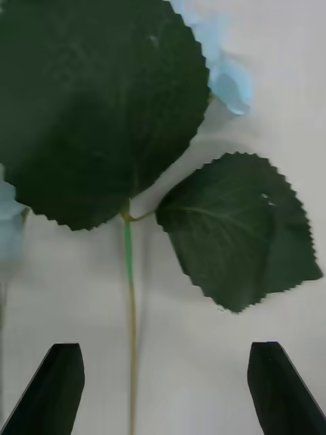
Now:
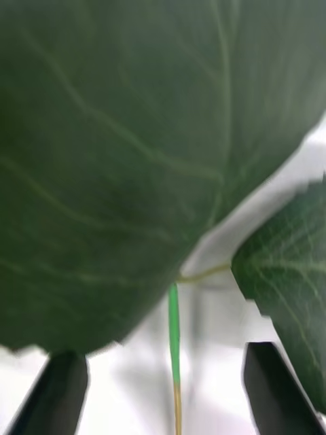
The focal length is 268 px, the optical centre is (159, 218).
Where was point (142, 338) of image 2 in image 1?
[111, 262]
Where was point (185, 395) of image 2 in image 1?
[138, 298]
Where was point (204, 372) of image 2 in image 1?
[150, 282]
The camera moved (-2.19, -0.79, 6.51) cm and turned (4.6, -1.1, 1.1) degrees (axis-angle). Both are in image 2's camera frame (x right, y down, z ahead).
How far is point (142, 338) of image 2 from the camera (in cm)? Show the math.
Same point in image 1: (111, 262)
Lens distortion: small
With the camera's turn undone = (111, 262) rotated by (-4.6, 1.1, -1.1) degrees = (117, 285)
Shift in y = 285 - 338 = -53 px
Pixels from centre = 285 - 218 = 67 px
Depth = (focal length × move down - pixels from centre × move ahead) / shift = (268 × (-0.79) - 67 × 6.51) / (-53) = (-211.72 - 436.17) / (-53) = -647.89 / (-53) = 12.2 cm
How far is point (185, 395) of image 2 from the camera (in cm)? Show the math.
Same point in image 1: (138, 298)
Lens distortion: small
With the camera's turn undone = (138, 298) rotated by (-4.6, 1.1, -1.1) degrees = (144, 322)
Shift in y = 322 - 395 = -73 px
Pixels from centre = 322 - 218 = 104 px
Depth = (focal length × move down - pixels from centre × move ahead) / shift = (268 × (-0.79) - 104 × 6.51) / (-73) = (-211.72 - 677.04) / (-73) = -888.76 / (-73) = 12.2 cm
